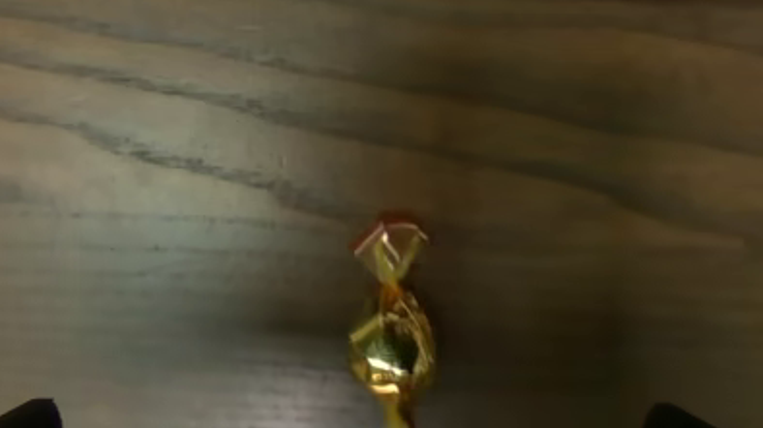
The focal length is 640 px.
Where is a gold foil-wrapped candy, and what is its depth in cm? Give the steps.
Position in the image: (392, 337)
Edges: (351, 344), (432, 339)
Apparent size = sqrt((432 - 351)**2 + (344 - 339)**2) = 81 px
Actual size ~ 2.0 cm
Distance from the camera = focal length * actual size / apparent size = 640 * 2.0 / 81 = 15.8 cm
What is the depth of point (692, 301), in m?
0.16
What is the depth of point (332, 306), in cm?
16.2
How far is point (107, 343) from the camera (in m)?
0.16
